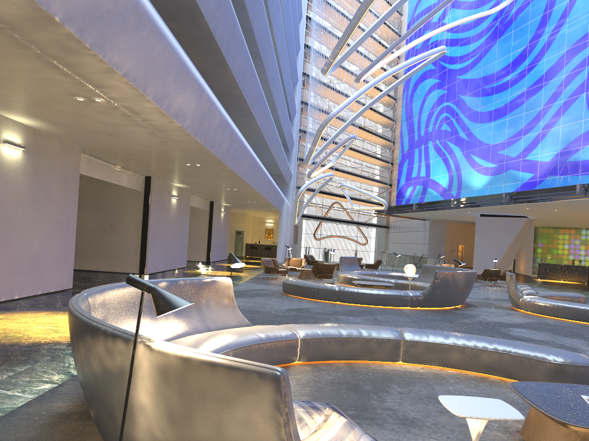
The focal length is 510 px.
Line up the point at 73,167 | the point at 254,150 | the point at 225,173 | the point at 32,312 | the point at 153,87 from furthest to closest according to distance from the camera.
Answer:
1. the point at 254,150
2. the point at 225,173
3. the point at 73,167
4. the point at 32,312
5. the point at 153,87

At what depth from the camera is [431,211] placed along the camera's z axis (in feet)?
118

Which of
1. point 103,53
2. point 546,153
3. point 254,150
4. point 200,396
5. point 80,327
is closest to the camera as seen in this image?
point 200,396

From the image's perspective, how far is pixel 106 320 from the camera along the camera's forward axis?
14.2ft

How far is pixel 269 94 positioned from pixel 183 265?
10.5 meters

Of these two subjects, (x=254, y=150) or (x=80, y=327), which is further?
(x=254, y=150)

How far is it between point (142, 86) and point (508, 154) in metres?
26.6

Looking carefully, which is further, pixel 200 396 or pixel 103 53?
pixel 103 53

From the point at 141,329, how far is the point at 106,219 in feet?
45.9

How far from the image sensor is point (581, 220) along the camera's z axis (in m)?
32.5

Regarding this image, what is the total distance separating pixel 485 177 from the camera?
102ft

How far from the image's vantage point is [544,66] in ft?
88.3

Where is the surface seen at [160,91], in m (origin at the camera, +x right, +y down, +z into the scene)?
(-2.03, -2.23, 7.72)

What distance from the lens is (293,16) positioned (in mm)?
34197

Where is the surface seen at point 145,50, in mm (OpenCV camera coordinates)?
(-1956, -2456, 6682)

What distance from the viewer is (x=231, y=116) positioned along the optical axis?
22.2 meters

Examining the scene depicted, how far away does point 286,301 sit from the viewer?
1253 centimetres

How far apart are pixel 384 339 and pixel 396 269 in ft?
97.3

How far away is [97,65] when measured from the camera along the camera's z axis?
6114 millimetres

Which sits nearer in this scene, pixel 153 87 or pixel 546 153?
pixel 153 87

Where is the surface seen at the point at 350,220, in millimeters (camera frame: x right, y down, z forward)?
(5902, -1883, 54209)

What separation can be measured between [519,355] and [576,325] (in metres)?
6.72

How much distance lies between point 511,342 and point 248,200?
21.0 meters
